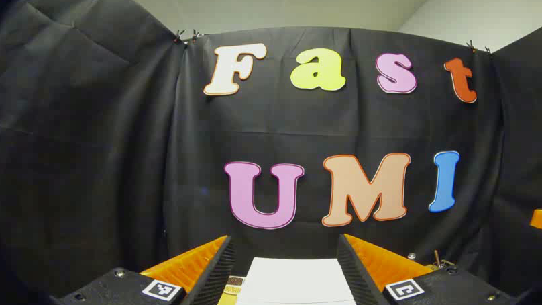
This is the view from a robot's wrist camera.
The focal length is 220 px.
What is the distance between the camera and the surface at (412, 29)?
approximately 1.509m
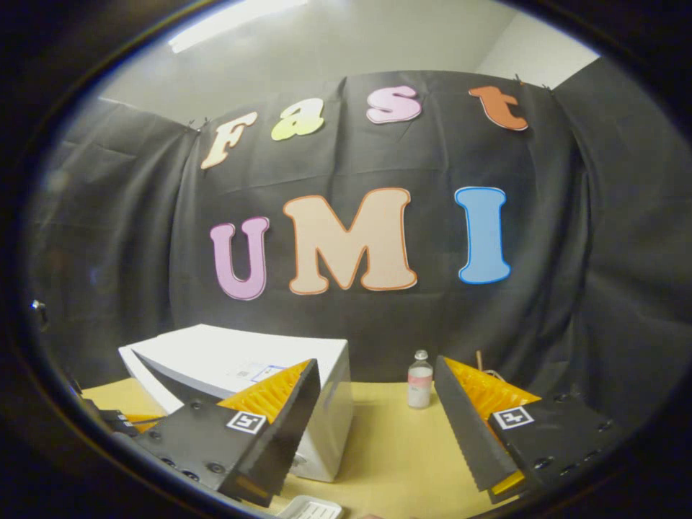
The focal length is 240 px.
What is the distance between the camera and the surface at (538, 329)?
approximately 0.491m
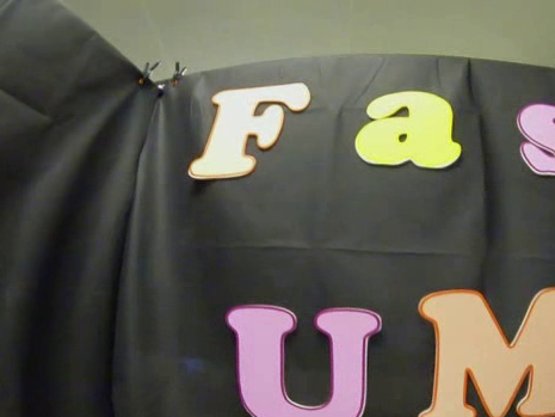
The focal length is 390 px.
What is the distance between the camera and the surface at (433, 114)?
approximately 0.778m
